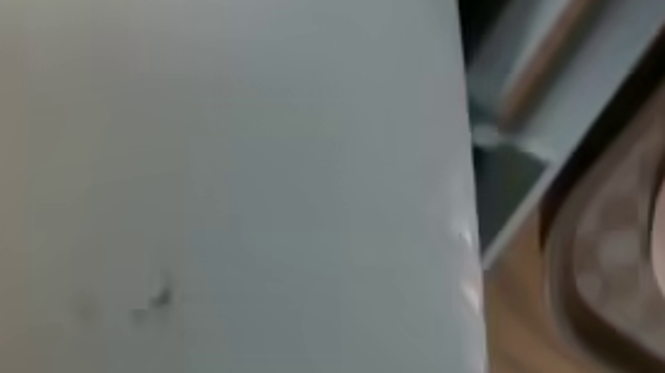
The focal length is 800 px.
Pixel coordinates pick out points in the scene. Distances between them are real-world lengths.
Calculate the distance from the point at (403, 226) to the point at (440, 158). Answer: Looks like 1.1 centimeters.
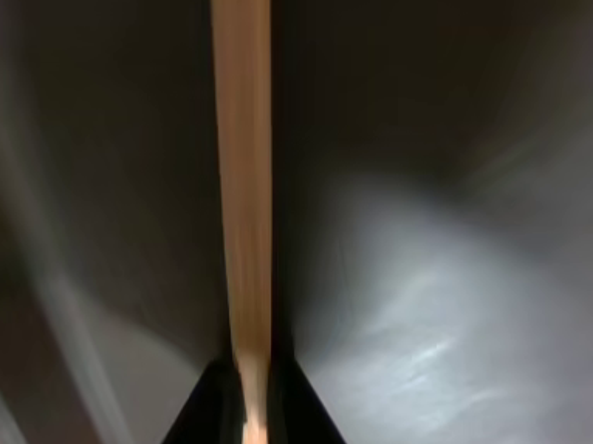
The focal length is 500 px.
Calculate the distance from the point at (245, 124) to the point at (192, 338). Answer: Looks like 4.1 centimeters.
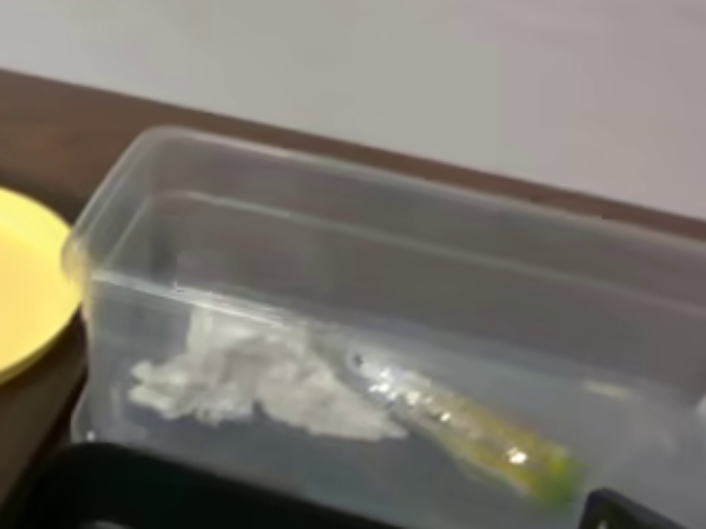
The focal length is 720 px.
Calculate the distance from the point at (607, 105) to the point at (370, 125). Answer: Looks like 17.7 centimeters.
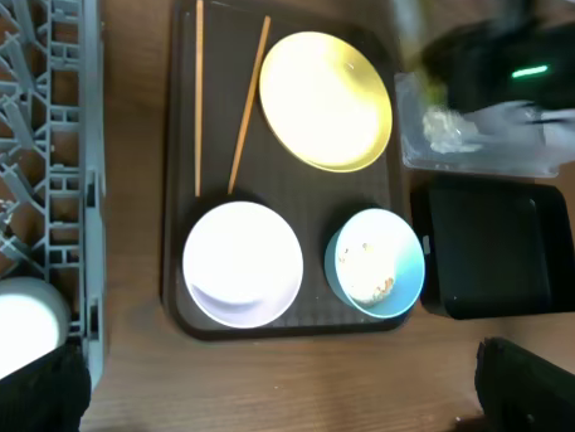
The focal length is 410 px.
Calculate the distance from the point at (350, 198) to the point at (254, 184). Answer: Looks like 12.6 centimeters.
